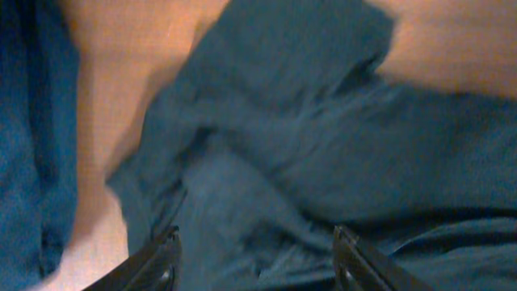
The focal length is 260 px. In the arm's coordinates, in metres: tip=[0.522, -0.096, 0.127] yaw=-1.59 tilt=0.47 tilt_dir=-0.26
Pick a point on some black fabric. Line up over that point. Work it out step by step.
Black fabric: pixel (38, 53)
Going straight down, the gripper lands at: (238, 185)
Gap right in the image ≈ -0.143 m
Gap up in the image ≈ 0.097 m
Image right, in the arm's axes = (cos(yaw), sin(yaw)) = (cos(-1.59), sin(-1.59)) = (-0.019, -1.000)
Image up, in the arm's axes = (-sin(yaw), cos(yaw)) = (1.000, -0.019)
Move = gap right × image right + gap up × image up = -0.143 × (-0.019, -1.000) + 0.097 × (1.000, -0.019) = (0.100, 0.141) m
Goal = tip + move = (0.522, -0.096) + (0.100, 0.141) = (0.622, 0.045) m
Distance to move = √(0.100² + 0.141²) = 0.173 m
Lined up already (within 0.02 m)? 0.173 ≥ 0.02, so no
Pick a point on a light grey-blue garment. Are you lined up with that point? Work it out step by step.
Light grey-blue garment: pixel (293, 148)
Going straight down, the gripper lands at: (238, 185)
Gap right in the image ≈ 0.047 m
Gap up in the image ≈ 0.032 m
Image right, in the arm's axes = (cos(yaw), sin(yaw)) = (cos(-1.59), sin(-1.59)) = (-0.019, -1.000)
Image up, in the arm's axes = (-sin(yaw), cos(yaw)) = (1.000, -0.019)
Move = gap right × image right + gap up × image up = 0.047 × (-0.019, -1.000) + 0.032 × (1.000, -0.019) = (0.031, -0.048) m
Goal = tip + move = (0.522, -0.096) + (0.031, -0.048) = (0.553, -0.144) m
Distance to move = √(0.031² + (-0.048)²) = 0.057 m
Lined up (within 0.02 m)? 0.057 ≥ 0.02, so no
